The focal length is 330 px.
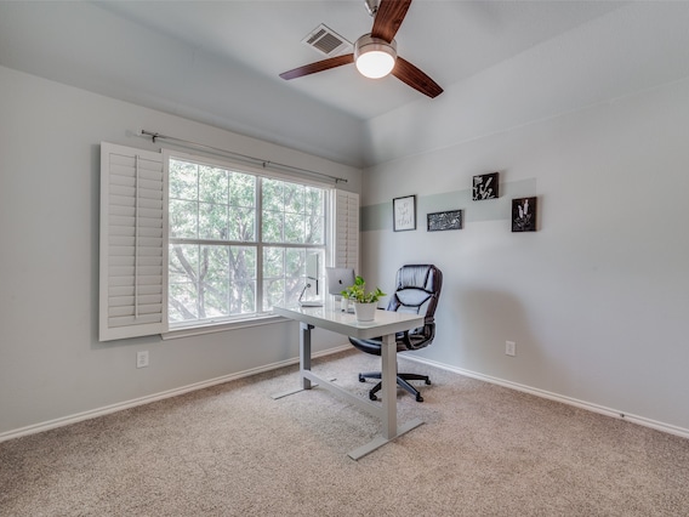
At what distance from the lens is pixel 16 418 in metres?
2.18

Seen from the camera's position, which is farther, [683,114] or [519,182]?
[519,182]

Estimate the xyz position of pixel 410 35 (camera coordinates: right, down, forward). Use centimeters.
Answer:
(47, -156, 227)

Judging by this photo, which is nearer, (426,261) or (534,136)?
(534,136)

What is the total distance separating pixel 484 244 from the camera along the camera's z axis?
311cm

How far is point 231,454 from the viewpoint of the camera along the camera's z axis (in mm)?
1960

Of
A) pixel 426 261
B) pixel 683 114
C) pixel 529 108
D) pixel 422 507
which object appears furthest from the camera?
pixel 426 261

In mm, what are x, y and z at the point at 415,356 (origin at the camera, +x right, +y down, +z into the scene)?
(817, 1114, 3691)

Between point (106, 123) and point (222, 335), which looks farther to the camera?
point (222, 335)

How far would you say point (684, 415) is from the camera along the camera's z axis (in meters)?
2.06

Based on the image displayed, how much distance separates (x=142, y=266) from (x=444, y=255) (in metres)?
2.77

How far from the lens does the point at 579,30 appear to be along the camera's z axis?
2095 millimetres

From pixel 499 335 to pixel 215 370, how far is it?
2.64 meters

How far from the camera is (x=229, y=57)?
258 centimetres

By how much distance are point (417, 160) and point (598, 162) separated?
1741 millimetres

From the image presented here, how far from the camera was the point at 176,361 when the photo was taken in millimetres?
2819

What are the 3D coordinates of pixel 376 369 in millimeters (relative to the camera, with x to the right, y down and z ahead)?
(341, 1151, 3373)

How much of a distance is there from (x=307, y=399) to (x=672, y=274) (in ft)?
9.15

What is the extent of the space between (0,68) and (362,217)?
3357 mm

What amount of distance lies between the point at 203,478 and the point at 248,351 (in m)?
1.53

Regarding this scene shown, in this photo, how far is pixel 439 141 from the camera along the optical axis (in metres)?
3.39

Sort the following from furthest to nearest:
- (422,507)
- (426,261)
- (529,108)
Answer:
(426,261)
(529,108)
(422,507)

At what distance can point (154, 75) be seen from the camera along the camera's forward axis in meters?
2.50
